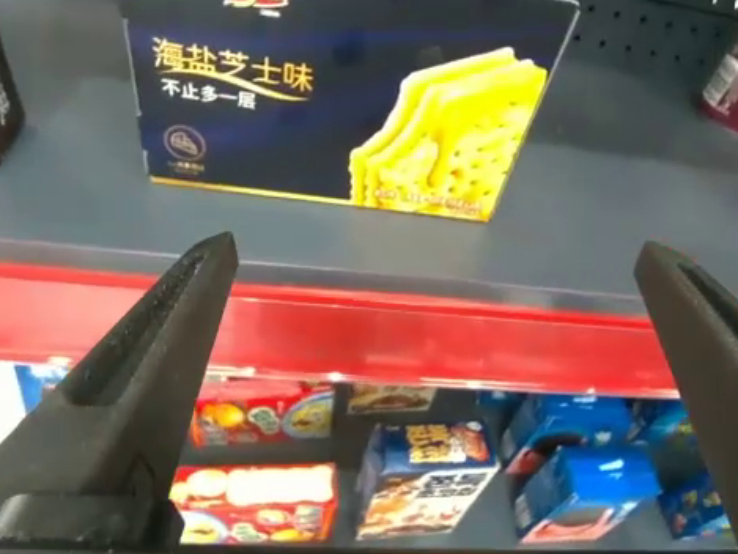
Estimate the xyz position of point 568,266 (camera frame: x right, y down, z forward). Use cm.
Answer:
(10.1, -0.5, 25.5)

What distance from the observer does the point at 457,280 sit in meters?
0.230

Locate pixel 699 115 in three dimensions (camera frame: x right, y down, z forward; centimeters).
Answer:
(27.8, -13.6, 42.0)

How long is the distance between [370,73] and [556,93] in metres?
0.245

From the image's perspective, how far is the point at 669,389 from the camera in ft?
0.825

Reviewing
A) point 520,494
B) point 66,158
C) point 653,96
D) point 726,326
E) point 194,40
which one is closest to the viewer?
point 726,326

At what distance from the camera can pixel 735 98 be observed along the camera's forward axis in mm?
394

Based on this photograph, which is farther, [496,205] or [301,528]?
[301,528]

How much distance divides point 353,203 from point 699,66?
41.6 cm

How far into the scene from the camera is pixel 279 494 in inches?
17.42

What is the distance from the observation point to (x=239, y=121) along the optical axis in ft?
0.737

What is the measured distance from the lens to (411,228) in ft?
0.834

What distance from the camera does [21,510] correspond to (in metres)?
0.065

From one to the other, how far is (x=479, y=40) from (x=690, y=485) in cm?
58.4

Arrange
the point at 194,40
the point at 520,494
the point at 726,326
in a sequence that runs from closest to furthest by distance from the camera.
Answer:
the point at 726,326, the point at 194,40, the point at 520,494

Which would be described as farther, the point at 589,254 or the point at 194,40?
the point at 589,254

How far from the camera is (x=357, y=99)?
0.217 m

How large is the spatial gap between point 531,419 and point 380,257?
0.360 metres

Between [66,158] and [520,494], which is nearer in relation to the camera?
[66,158]

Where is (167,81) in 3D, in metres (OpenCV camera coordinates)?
(-0.081, -0.079, 0.212)

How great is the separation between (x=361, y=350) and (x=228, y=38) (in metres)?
0.135

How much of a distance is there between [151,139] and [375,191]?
0.102 meters

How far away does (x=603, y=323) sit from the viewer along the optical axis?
237 millimetres
